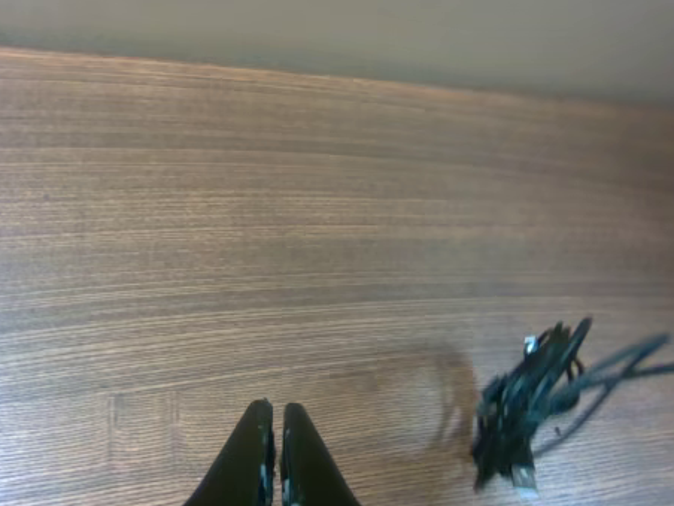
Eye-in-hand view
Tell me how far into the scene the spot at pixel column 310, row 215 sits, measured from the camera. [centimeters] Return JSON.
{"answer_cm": 38.4}
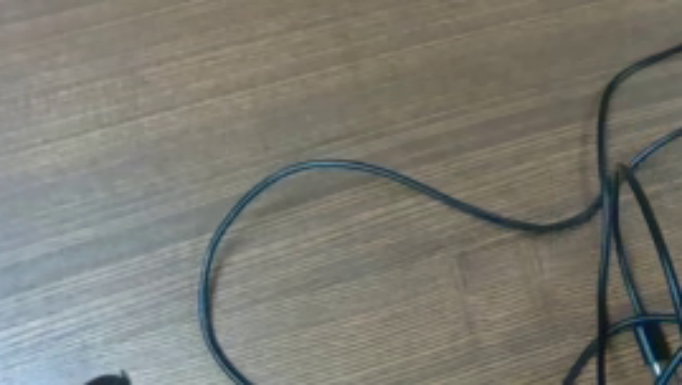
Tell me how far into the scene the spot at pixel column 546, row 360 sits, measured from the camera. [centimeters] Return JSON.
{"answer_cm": 35.9}
